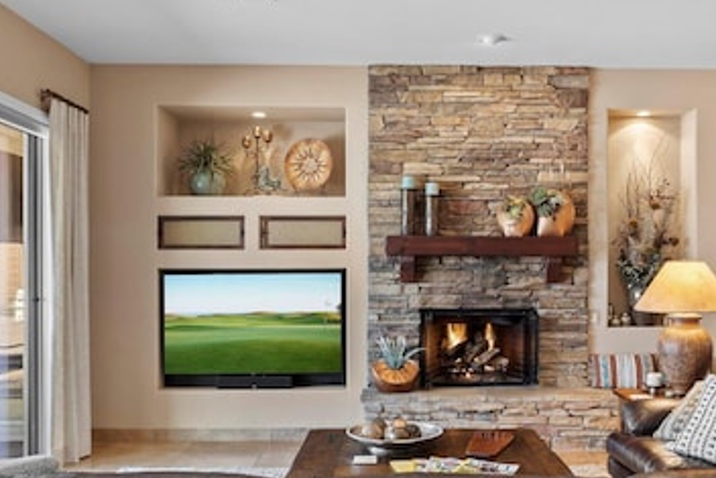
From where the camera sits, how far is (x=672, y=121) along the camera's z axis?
538 cm

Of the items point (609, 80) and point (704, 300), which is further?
point (609, 80)

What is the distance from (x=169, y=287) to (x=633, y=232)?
364 cm

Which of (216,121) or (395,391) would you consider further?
(216,121)

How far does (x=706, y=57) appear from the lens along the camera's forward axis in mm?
4769

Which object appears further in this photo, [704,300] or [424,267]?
[424,267]

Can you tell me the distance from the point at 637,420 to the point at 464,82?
2820 millimetres

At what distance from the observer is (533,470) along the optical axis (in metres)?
2.59

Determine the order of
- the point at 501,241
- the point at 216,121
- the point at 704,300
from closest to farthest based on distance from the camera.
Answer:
the point at 704,300, the point at 501,241, the point at 216,121

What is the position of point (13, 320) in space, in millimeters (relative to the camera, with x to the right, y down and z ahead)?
(-2191, 530, 4455)

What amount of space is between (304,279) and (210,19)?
1.91 metres

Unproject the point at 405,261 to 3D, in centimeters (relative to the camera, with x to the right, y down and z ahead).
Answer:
(36, 17, 493)

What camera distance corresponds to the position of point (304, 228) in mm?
5143

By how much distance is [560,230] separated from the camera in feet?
15.8

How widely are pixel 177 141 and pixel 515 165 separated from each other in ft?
8.99

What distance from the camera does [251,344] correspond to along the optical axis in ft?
16.8

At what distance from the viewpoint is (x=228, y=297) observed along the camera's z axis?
5146mm

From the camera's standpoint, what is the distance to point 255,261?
203 inches

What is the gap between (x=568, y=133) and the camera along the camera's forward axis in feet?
16.5

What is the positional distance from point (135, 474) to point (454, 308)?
3.96 m

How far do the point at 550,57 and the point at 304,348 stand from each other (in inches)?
111

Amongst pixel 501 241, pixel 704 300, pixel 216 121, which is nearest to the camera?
pixel 704 300

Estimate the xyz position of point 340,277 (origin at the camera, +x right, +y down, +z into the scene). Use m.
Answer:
(-0.12, 0.30, 5.11)
